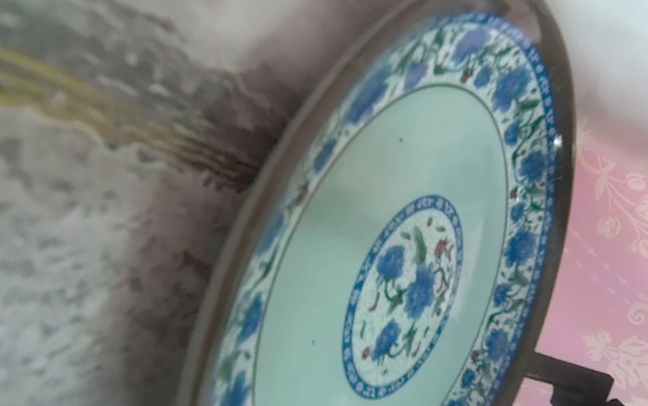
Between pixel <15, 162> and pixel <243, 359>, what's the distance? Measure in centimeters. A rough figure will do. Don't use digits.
Five centimetres

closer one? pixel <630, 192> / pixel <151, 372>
Pixel <151, 372>

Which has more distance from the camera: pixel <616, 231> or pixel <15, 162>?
Pixel <616, 231>

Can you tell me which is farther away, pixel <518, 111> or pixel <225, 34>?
Pixel <518, 111>

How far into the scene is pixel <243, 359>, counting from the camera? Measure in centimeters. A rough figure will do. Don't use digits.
Nine centimetres

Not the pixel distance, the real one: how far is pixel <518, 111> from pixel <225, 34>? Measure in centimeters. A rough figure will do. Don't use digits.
Nine centimetres

